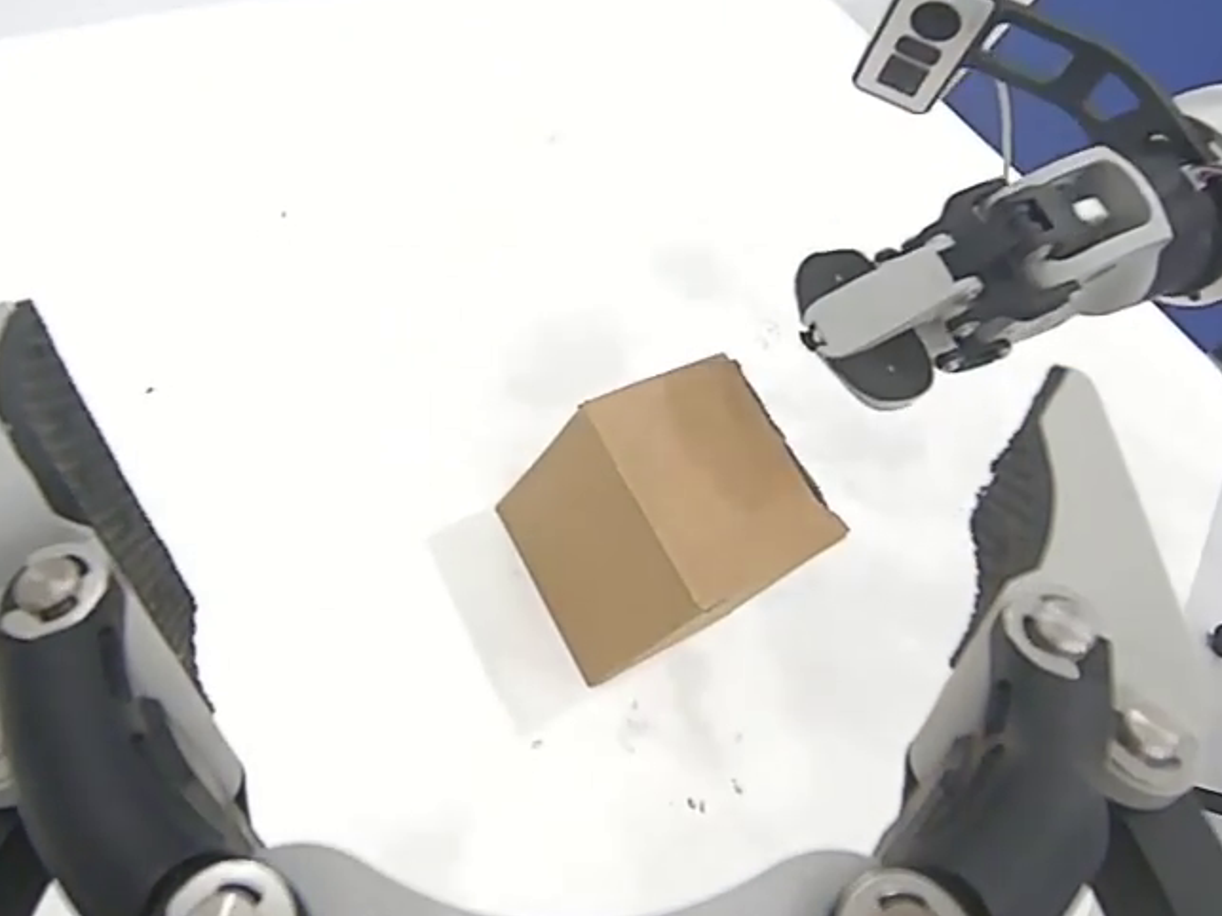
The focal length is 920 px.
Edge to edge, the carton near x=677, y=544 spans 11.2 cm.
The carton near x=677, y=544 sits 30.0 cm from the camera.
